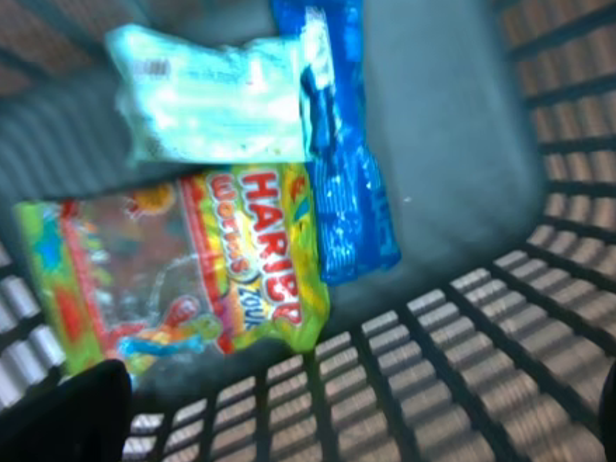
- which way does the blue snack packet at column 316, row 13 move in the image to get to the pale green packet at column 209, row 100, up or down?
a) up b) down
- b)
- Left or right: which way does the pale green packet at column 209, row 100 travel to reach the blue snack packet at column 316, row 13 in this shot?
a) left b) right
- b)
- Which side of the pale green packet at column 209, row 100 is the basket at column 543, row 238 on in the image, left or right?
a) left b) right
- b)
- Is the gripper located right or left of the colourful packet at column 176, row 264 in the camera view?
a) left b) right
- b)
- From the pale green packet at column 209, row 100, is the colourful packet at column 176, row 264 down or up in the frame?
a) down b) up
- a)
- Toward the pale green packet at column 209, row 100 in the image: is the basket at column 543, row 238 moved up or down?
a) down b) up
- b)
